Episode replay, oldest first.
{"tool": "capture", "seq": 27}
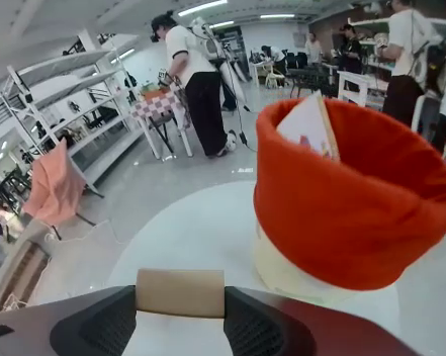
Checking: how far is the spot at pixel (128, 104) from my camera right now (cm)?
265 centimetres
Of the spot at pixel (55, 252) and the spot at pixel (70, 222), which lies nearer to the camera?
the spot at pixel (55, 252)
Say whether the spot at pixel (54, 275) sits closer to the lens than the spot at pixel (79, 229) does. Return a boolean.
true
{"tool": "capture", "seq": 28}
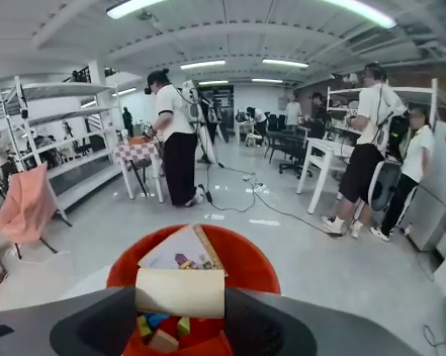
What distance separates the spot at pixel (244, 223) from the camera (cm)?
144 centimetres
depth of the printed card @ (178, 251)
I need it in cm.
18 centimetres
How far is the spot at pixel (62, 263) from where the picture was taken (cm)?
69 centimetres
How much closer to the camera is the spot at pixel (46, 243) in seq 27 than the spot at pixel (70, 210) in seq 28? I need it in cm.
50 centimetres
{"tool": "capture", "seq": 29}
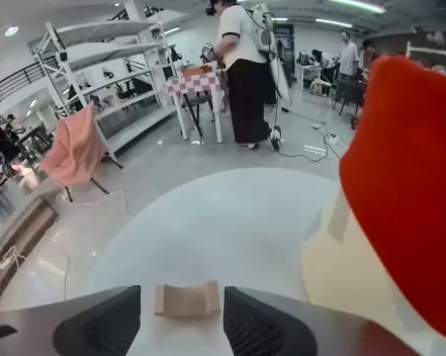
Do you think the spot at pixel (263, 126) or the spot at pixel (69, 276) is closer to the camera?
the spot at pixel (69, 276)
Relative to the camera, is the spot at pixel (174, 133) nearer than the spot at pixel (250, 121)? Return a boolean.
false
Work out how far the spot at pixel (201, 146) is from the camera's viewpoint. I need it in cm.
171 centimetres
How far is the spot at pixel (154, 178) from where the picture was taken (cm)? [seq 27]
153 centimetres
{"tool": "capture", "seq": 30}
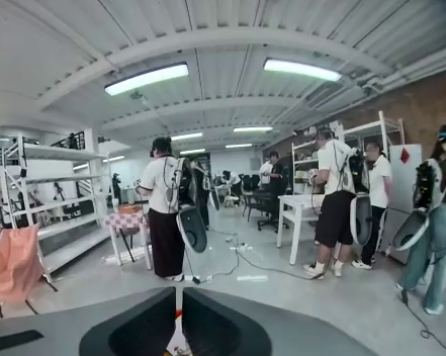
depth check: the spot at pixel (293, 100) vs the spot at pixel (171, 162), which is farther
the spot at pixel (293, 100)
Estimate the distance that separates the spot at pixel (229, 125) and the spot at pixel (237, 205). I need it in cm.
253 centimetres
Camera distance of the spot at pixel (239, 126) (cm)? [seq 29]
140 centimetres
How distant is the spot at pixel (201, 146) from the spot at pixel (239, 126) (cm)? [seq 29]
50 centimetres
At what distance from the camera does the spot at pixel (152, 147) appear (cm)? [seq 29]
184 centimetres
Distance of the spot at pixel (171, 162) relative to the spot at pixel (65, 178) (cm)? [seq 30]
190 centimetres
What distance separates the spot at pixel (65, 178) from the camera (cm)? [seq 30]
156 centimetres
